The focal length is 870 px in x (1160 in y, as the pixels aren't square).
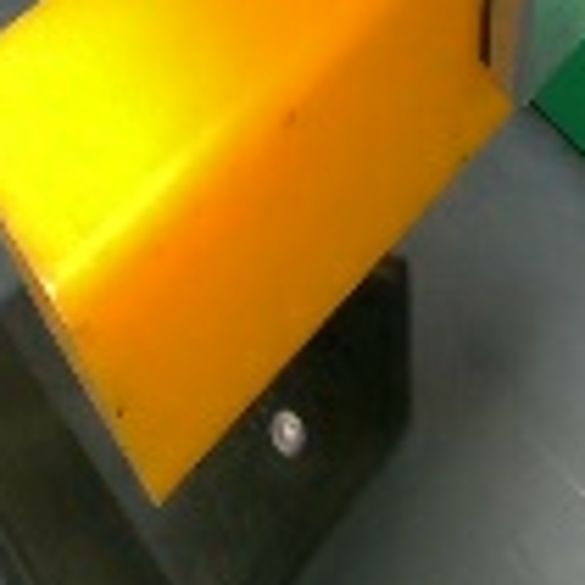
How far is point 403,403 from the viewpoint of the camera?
0.879ft

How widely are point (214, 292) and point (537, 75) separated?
63mm

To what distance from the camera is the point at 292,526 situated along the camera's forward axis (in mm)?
267

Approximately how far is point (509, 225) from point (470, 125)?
14.6cm

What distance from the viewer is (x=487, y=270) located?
0.298 m

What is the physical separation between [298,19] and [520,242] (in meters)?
0.197

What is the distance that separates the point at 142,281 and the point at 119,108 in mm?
18

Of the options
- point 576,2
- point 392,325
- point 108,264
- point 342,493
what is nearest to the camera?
point 108,264

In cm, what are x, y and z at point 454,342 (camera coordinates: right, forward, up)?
(5.4, 28.9, -1.2)

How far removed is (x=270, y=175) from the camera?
0.124 m

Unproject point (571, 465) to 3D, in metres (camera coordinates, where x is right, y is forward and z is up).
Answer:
(0.087, 0.269, -0.040)

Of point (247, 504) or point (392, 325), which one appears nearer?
point (392, 325)

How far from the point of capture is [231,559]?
26.6 centimetres

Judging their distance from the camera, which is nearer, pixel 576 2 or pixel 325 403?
pixel 576 2

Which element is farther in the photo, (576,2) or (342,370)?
(342,370)

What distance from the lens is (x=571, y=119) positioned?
12.02 inches

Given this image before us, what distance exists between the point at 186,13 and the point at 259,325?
42 mm

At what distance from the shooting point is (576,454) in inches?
10.65

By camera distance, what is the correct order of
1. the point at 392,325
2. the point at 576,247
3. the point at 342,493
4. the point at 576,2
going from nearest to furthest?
the point at 576,2
the point at 392,325
the point at 342,493
the point at 576,247

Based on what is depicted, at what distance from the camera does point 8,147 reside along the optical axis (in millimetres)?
118

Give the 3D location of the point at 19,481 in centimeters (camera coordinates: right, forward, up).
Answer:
(-7.5, 26.1, -3.8)

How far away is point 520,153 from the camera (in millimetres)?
313

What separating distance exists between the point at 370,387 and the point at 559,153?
0.102 metres
